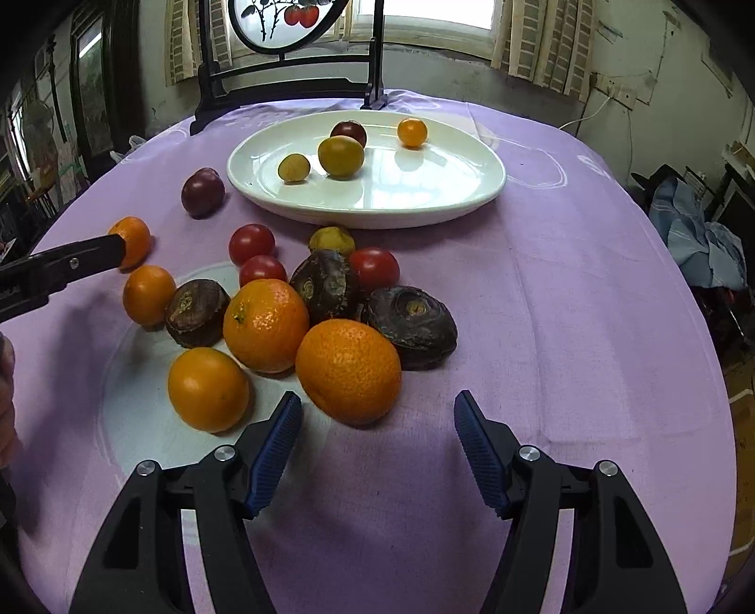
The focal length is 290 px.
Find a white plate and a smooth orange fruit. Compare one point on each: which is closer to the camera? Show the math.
White plate: at (436, 182), depth ≈ 24.0 cm
Smooth orange fruit: at (347, 365), depth ≈ 10.1 cm
Depths: 10.1 < 24.0
Closer: smooth orange fruit
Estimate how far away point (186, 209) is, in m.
0.20
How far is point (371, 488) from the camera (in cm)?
10.7
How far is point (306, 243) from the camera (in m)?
0.19
